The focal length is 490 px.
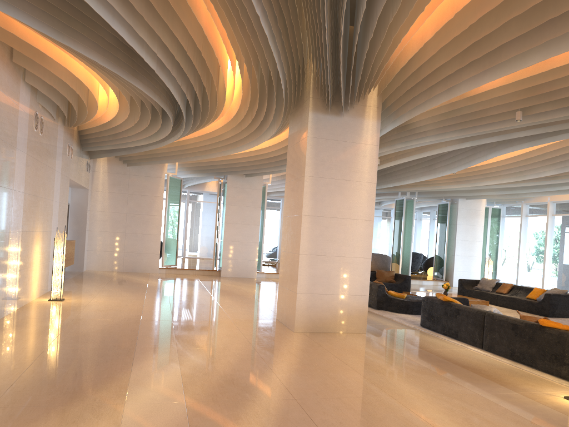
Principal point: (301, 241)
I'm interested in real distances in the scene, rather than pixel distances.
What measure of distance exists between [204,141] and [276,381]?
896cm

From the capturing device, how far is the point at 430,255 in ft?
86.0

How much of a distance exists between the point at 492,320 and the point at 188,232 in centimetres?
1901

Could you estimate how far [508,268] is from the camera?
20.5m

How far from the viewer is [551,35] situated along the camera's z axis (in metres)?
4.76

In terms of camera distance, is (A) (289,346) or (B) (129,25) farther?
(A) (289,346)

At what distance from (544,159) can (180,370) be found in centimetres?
1004

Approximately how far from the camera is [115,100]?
1086 centimetres

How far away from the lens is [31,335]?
253 inches

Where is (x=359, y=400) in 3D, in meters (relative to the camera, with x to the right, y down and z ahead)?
(0.55, 1.51, 4.68)

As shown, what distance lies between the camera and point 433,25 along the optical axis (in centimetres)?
564

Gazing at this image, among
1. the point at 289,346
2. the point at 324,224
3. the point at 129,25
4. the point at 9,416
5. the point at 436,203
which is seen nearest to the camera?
the point at 9,416

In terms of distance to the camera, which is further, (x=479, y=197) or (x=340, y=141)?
(x=479, y=197)

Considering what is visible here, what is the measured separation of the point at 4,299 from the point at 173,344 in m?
3.06

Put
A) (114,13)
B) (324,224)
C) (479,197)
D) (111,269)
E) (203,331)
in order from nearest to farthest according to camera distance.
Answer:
(114,13)
(203,331)
(324,224)
(111,269)
(479,197)

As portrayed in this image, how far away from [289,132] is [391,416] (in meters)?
5.93

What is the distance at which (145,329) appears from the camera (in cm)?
732

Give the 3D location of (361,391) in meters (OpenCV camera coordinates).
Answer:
(0.60, 1.51, 4.97)

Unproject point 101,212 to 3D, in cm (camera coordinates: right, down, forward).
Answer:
(-657, -98, 1621)

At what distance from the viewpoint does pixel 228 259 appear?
17112mm

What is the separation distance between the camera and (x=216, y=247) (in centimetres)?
1817

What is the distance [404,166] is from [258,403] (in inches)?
456

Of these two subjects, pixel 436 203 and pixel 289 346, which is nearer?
pixel 289 346
